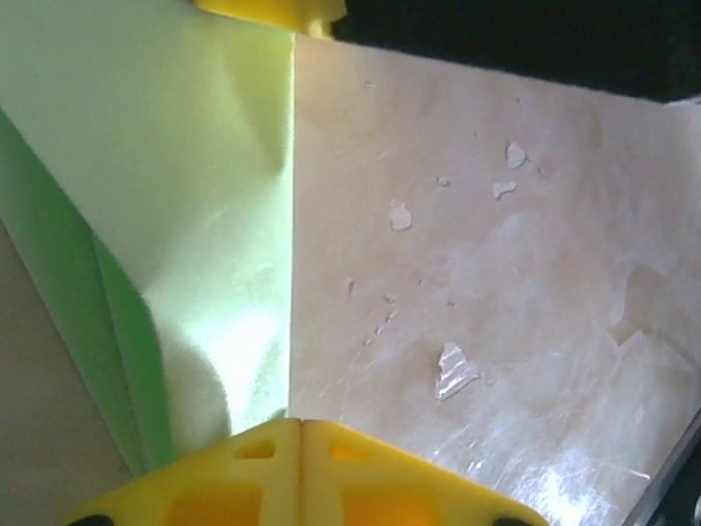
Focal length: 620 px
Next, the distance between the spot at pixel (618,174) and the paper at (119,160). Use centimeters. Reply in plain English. Straight line: 17 cm.
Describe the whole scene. A close-up view looks down at a worn, pinkish-beige surface on the right and a pale green sheet with a darker green curled part on the left. Yellow gripper fingers reach in from the bottom edge, and a black object sits at the top right. Bright light reflects off the green sheet and the lower right of the surface.
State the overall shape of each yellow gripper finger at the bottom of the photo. roughly triangular, with cutouts
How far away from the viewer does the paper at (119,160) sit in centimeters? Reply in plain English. The depth is 8 cm.
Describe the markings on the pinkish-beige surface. scratches and pale, chipped-looking patches
